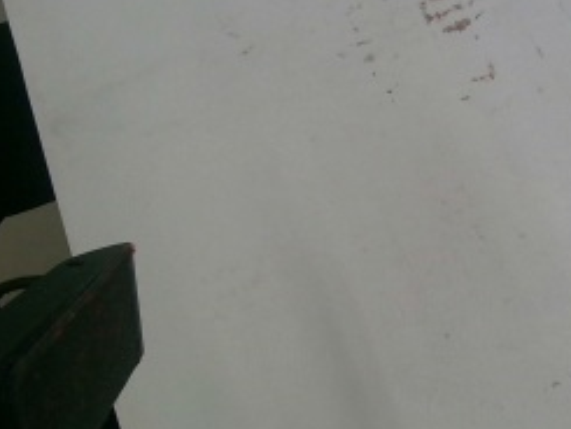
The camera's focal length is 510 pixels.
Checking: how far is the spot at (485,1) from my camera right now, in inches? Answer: 11.4 in
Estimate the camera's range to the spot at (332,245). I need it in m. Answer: 0.262 m
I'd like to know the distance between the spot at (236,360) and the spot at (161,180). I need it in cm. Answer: 10.3 cm
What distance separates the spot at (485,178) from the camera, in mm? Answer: 265 mm
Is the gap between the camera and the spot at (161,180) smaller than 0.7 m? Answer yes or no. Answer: yes
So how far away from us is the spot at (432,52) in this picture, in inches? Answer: 11.1 in
